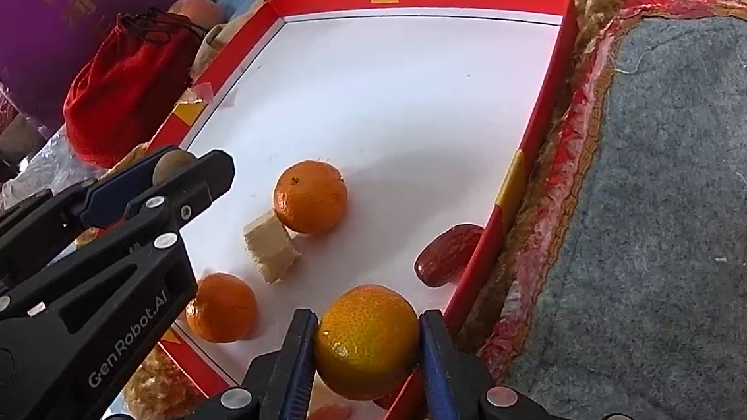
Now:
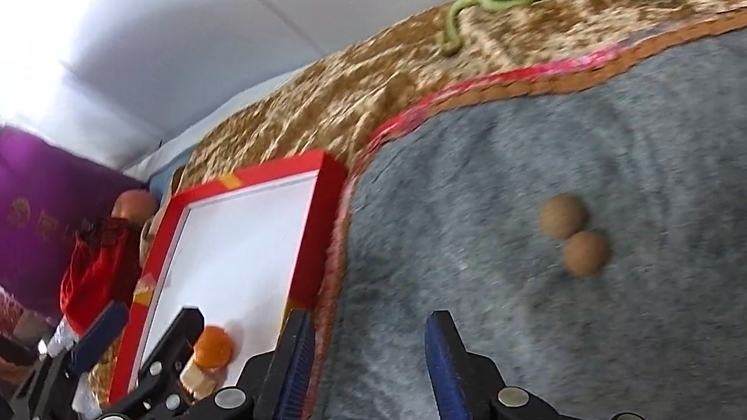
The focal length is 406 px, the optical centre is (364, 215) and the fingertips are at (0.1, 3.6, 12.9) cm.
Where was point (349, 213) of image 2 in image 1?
[608, 73]
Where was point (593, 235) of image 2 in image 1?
out of view
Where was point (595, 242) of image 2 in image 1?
out of view
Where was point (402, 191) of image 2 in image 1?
[687, 76]
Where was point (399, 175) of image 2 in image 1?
[686, 56]
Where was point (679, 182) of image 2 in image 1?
out of view
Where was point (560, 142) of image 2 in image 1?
out of view
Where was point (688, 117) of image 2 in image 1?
out of view
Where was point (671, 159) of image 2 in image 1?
out of view
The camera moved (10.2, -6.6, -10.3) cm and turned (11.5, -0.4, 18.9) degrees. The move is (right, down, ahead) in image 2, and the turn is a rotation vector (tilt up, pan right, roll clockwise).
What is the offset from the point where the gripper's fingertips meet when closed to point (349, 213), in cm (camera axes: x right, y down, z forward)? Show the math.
Same point in image 1: (608, 73)
Lens distortion: too large to triangulate
Estimated depth ≈ 26.8 cm
Right of the camera = (x - centre x) · depth / focal length = (349 - 364) · 26.8 / 406 = -1.0 cm
Down from the camera = (y - centre y) · depth / focal length = (213 - 215) · 26.8 / 406 = -0.1 cm
Offset = (right, down, depth) - fingertips = (-1.0, -0.1, 26.8) - (0.1, 3.6, 12.9) = (-1.1, -3.7, 13.9) cm
Between the fingers? no
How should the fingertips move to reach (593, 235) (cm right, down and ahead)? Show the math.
Same point in image 1: out of view, so can't triangulate
Estimated depth ≈ 16.4 cm
Right of the camera ≈ 10.5 cm
Down from the camera ≈ 0.9 cm
Offset = (right, down, depth) - fingertips = (10.5, 0.9, 16.4) - (0.1, 3.6, 12.9) = (10.4, -2.7, 3.5) cm
Between the fingers? no
